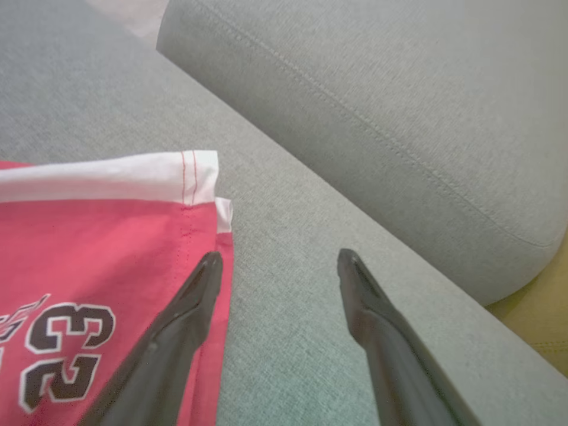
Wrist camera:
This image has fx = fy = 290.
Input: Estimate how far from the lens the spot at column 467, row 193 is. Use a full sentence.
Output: Along the camera's viewing axis, the spot at column 467, row 193 is 30.6 cm out.
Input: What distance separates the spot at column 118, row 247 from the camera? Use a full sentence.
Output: The distance from the camera to the spot at column 118, row 247 is 12.4 cm.
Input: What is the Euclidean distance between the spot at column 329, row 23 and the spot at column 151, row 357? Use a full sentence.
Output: The distance separating the spot at column 329, row 23 and the spot at column 151, row 357 is roughly 38.2 cm.
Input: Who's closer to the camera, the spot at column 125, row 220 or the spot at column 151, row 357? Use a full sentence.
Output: In this photo, of the spot at column 125, row 220 and the spot at column 151, row 357, the one closer to the camera is the spot at column 151, row 357.
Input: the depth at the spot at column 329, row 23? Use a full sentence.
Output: Seen from the camera, the spot at column 329, row 23 lies at a depth of 34.3 cm.
